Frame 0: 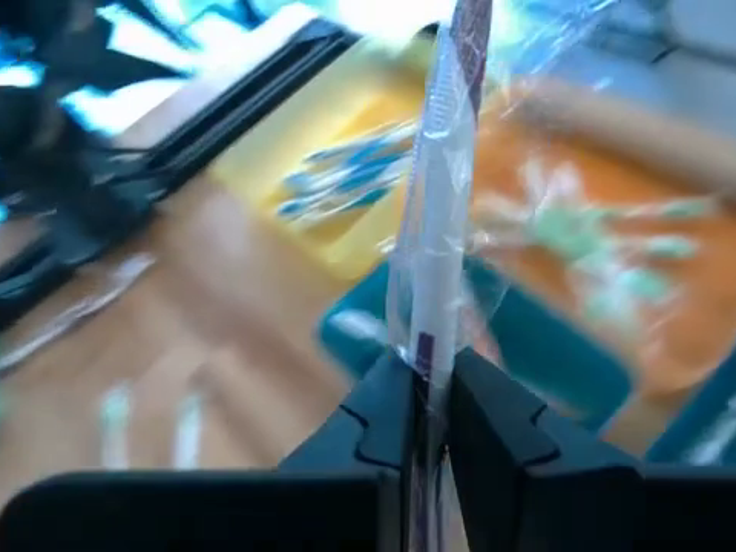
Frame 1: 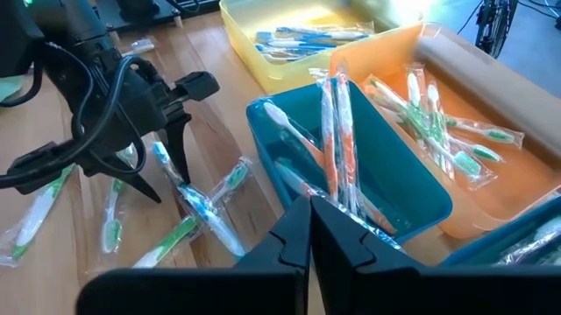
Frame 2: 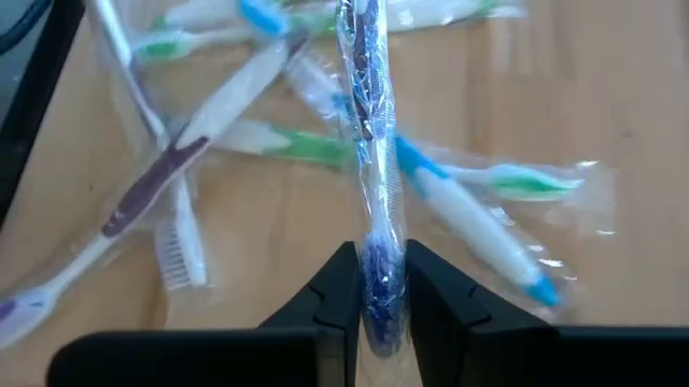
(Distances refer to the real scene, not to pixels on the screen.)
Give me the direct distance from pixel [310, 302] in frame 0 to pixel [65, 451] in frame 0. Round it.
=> Roughly 0.25 meters in a straight line.
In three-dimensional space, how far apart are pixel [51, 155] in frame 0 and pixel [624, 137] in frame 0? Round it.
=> Roughly 0.54 meters in a straight line.
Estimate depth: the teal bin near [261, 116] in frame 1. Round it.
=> About 0.30 meters.
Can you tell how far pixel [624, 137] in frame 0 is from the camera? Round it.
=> Looks like 0.42 meters.
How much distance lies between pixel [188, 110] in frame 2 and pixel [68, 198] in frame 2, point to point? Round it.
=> About 0.07 meters.
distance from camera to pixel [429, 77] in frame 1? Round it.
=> About 0.41 meters.
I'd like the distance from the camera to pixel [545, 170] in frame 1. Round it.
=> 0.32 meters from the camera.
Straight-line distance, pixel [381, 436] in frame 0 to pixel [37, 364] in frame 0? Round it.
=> I'd say 0.55 meters.
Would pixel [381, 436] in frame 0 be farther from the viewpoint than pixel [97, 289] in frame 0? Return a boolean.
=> False
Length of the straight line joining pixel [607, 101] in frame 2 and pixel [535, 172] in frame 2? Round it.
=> Around 0.06 meters.
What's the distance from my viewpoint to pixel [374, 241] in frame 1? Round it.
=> Looks like 0.07 meters.
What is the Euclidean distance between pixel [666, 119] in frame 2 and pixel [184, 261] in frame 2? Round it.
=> Best guess: 0.21 meters.
